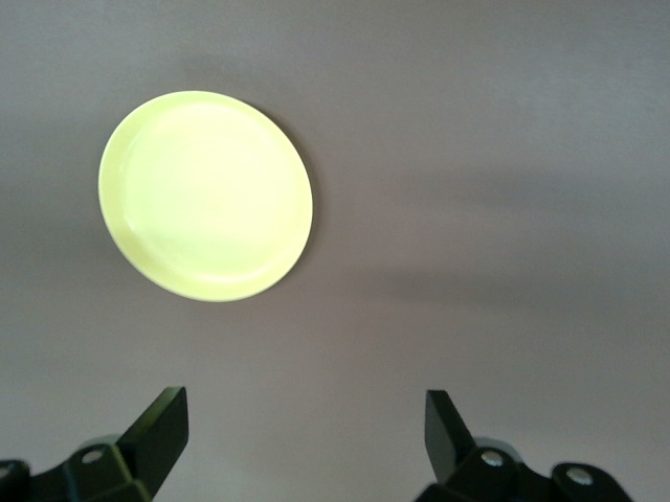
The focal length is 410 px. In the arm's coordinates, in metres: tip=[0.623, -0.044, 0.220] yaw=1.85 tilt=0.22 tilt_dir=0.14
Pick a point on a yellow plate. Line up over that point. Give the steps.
Yellow plate: at (205, 194)
Spot straight below the gripper: (330, 238)
Error right in the picture ≈ -0.111 m
Error up in the picture ≈ 0.043 m
Picture right, in the arm's axes = (cos(yaw), sin(yaw)) = (cos(1.85), sin(1.85)) = (-0.276, 0.961)
Picture up, in the arm's axes = (-sin(yaw), cos(yaw)) = (-0.961, -0.276)
Move = error right * picture right + error up * picture up = -0.111 * (-0.276, 0.961) + 0.043 * (-0.961, -0.276) = (-0.011, -0.119) m
Target = tip + move = (0.623, -0.044) + (-0.011, -0.119) = (0.612, -0.163) m
Distance to move = sqrt((-0.011)^2 + (-0.119)^2) = 0.120 m
Lined up to begin with (within 0.02 m)? 0.120 >= 0.02, so no
